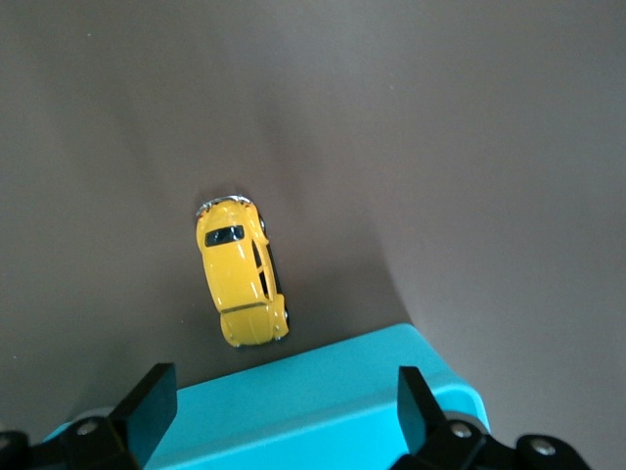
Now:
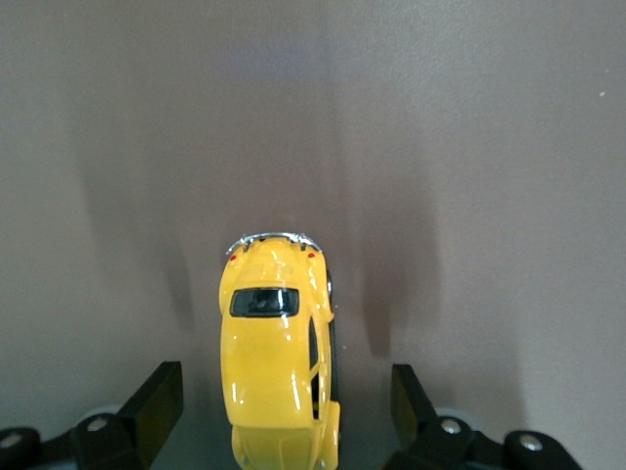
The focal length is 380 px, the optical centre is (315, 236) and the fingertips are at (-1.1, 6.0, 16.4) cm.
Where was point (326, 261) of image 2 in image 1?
[257, 209]
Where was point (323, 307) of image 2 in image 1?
[260, 236]
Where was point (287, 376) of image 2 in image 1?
[245, 274]
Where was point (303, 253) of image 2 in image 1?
[242, 205]
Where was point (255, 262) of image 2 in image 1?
[215, 216]
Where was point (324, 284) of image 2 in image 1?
[258, 222]
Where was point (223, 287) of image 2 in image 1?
[198, 231]
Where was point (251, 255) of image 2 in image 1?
[212, 212]
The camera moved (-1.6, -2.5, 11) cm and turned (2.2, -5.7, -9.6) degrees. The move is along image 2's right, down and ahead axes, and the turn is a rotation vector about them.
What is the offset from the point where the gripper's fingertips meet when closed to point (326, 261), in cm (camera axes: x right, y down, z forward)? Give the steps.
In image 1: (257, 209)
Lens distortion: small
With the camera's turn undone = (257, 209) rotated by (-2.2, 5.7, 9.6) degrees = (299, 218)
Shift in y = 218 − 261 = -43 px
Pixels from centre = 218 − 236 = -18 px
Depth = (focal length × move down − pixels from centre × move ahead) ÷ shift = (380 × (-2.5) − (-18) × 11) ÷ (-43) = (-950 − (-198)) ÷ (-43) = -752 ÷ (-43) = 17.5 cm
Right of the camera = (x − centre x) × depth ÷ focal length = (326 − 315) × 17.5 ÷ 380 = 0.5 cm
Down from the camera = (y − centre y) × depth ÷ focal length = (261 − 236) × 17.5 ÷ 380 = 1.2 cm
From the fingertips = (right, down, depth) − fingertips = (0.5, 1.2, 17.5) − (-1.1, 6.0, 16.4) = (1.6, -4.8, 1.1) cm
Between the fingers? no
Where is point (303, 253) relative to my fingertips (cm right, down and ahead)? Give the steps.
In image 1: (242, 205)
Lens distortion: small
With the camera's turn undone = (242, 205) rotated by (-2.2, 5.7, 9.6) degrees = (285, 211)
Shift in y = 211 − 253 = -42 px
Pixels from centre = 211 − 236 = -25 px
Depth = (focal length × move down − pixels from centre × move ahead) ÷ shift = (380 × (-2.5) − (-25) × 11) ÷ (-42) = (-950 − (-275)) ÷ (-42) = -675 ÷ (-42) = 16.1 cm
Right of the camera = (x − centre x) × depth ÷ focal length = (303 − 315) × 16.1 ÷ 380 = -0.5 cm
Down from the camera = (y − centre y) × depth ÷ focal length = (253 − 236) × 16.1 ÷ 380 = 0.7 cm
From the fingertips = (right, down, depth) − fingertips = (-0.5, 0.7, 16.1) − (-1.1, 6.0, 16.4) = (0.6, -5.3, -0.3) cm
Between the fingers? no
